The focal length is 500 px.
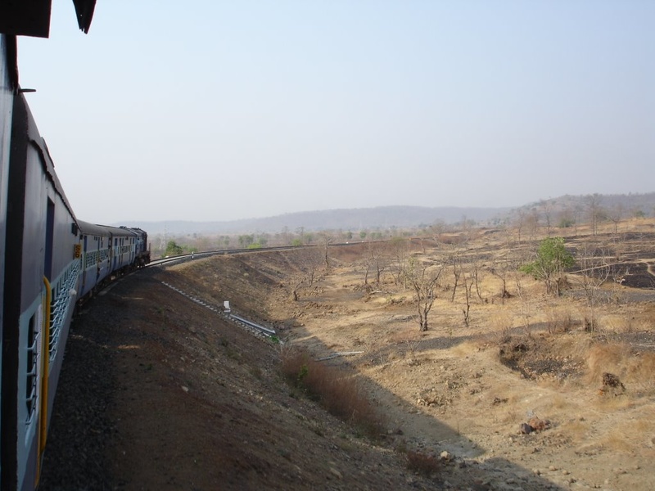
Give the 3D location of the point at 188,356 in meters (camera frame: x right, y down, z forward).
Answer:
(-3.76, 3.01, 13.55)

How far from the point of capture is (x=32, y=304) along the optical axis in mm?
3195

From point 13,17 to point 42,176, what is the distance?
6.67 feet

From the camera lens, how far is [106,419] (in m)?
7.41

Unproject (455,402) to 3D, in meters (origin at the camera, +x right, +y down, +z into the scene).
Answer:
(4.40, 5.38, 17.14)

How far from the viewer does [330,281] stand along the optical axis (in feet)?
178

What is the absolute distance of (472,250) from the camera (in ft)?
237

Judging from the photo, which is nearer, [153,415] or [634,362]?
[153,415]

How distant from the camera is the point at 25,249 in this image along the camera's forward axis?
2.92 m

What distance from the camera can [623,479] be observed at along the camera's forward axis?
1142 centimetres

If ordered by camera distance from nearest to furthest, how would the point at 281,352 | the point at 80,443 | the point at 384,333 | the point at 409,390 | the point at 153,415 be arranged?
1. the point at 80,443
2. the point at 153,415
3. the point at 409,390
4. the point at 281,352
5. the point at 384,333

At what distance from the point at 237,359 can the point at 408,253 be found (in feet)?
170

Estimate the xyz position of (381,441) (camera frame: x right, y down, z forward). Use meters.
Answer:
(1.50, 5.48, 13.96)

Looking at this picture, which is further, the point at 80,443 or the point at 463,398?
the point at 463,398

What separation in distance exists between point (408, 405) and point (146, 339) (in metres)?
9.20

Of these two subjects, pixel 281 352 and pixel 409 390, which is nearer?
pixel 409 390

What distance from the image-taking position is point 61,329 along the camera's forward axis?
6.25m

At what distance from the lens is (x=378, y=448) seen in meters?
13.1

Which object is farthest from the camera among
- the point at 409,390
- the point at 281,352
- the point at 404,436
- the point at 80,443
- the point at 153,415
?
the point at 281,352

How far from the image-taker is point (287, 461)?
8914 mm

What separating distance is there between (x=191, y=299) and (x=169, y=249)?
115 feet

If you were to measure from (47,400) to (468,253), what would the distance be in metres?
68.5

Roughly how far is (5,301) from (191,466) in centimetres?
492
